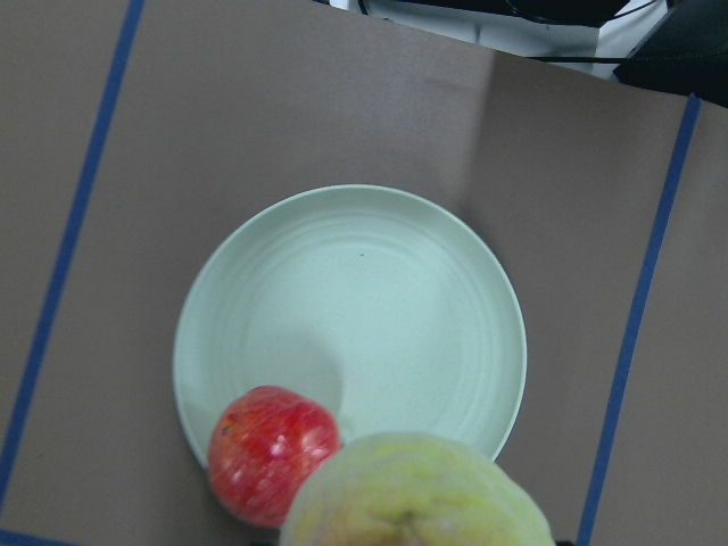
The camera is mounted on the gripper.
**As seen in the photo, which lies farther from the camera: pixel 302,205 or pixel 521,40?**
Pixel 521,40.

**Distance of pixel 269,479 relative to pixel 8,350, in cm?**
20.6 centimeters.

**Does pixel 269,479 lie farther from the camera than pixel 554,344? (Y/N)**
N.

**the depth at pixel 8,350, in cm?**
35.5 centimeters.

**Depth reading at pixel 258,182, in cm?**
36.8 centimeters.

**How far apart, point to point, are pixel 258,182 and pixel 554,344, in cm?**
24.2 centimeters.

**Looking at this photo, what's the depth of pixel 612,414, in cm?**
38.5 centimeters.

